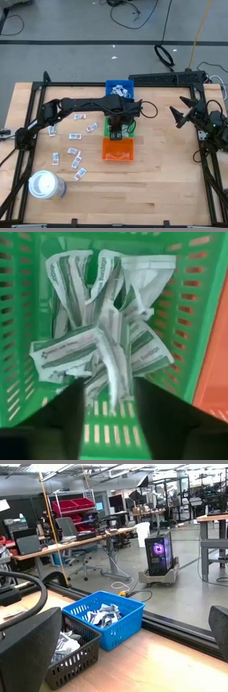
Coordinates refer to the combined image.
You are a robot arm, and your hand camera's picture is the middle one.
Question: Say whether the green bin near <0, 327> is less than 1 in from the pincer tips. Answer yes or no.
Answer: no

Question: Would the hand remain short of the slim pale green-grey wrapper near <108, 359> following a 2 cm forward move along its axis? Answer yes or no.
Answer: no

